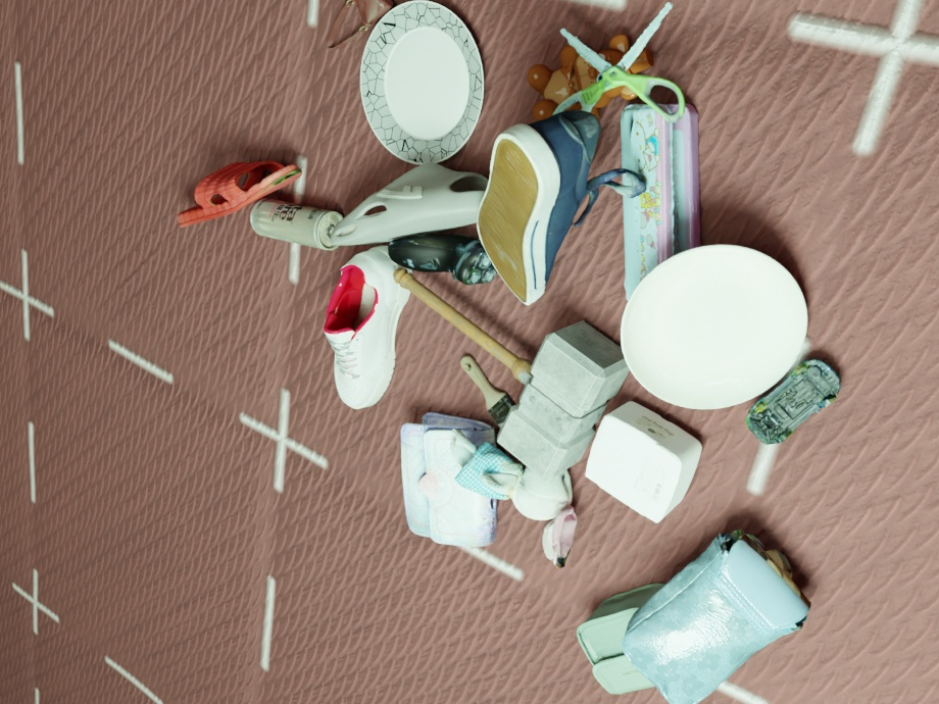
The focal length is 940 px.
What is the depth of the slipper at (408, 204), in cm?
113.0
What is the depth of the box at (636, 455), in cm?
105.1
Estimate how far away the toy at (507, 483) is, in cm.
113.6
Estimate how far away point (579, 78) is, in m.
0.942
